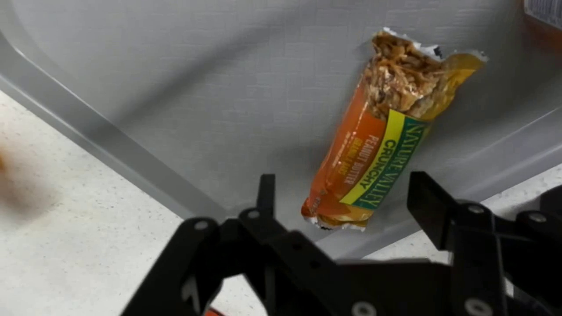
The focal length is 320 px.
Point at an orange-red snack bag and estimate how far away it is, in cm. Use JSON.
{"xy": [410, 80], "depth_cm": 15.0}
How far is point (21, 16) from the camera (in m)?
0.185
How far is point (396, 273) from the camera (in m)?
0.090
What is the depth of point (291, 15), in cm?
16.3
